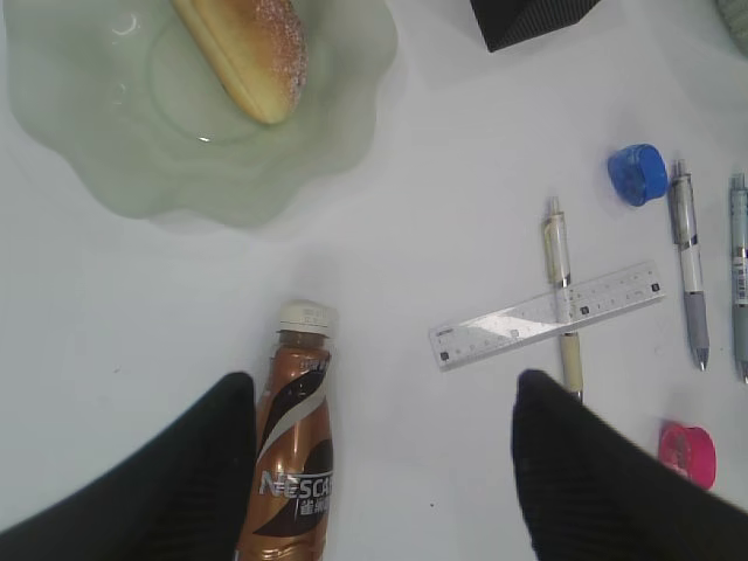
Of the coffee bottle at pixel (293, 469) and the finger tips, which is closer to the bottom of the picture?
the coffee bottle at pixel (293, 469)
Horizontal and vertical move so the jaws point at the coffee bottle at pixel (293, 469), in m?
0.049 to the left and 0.151 down
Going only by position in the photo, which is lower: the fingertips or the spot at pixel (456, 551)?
the spot at pixel (456, 551)
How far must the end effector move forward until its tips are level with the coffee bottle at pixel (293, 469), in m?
0.157
